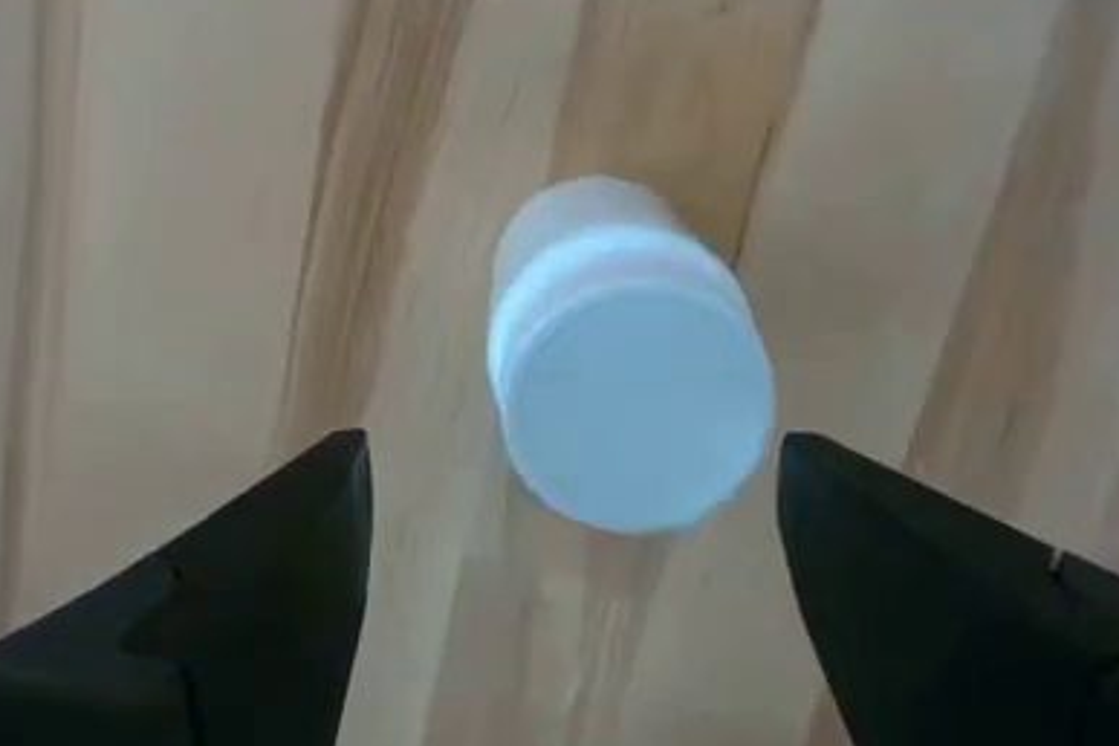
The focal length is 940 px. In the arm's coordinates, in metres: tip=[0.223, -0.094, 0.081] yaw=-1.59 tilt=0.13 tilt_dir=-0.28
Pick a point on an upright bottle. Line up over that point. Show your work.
Upright bottle: at (628, 362)
Where the gripper would land: (561, 409)
Error right in the picture ~ 0.010 m
Error up in the picture ~ 0.007 m
Picture right, in the arm's axes = (cos(yaw), sin(yaw)) = (cos(-1.59), sin(-1.59)) = (-0.019, -1.000)
Picture up, in the arm's axes = (-sin(yaw), cos(yaw)) = (1.000, -0.019)
Move = error right * picture right + error up * picture up = 0.010 * (-0.019, -1.000) + 0.007 * (1.000, -0.019) = (0.007, -0.010) m
Target = tip + move = (0.223, -0.094) + (0.007, -0.010) = (0.230, -0.104) m
Length of the move = sqrt(0.007**2 + (-0.010)**2) = 0.012 m
Lined up to begin with (within 0.02 m)? 0.012 < 0.02, so yes
